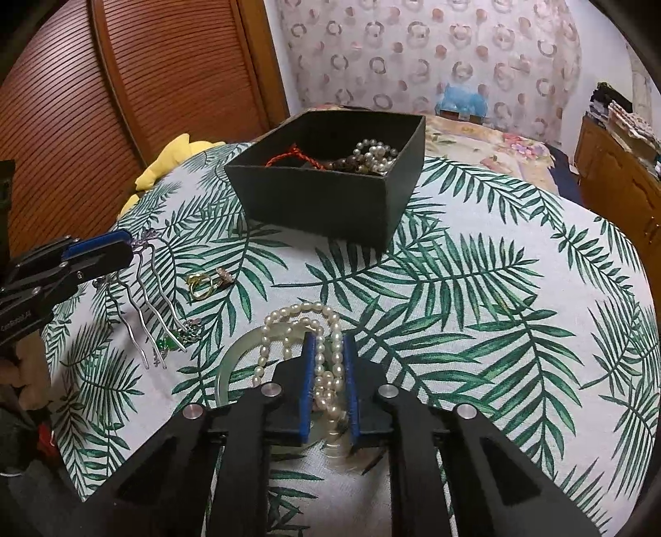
### If I'm looking through this camera, how far away is point (457, 417)?
Somewhere near 6.1 cm.

### whether point (541, 305) is farther from the viewer than point (218, 149)
no

### Looking at this photo, would you say point (335, 250) is nearer to the camera than point (306, 67)?
yes

### Estimate depth: point (282, 184).
Close to 15.9 cm.

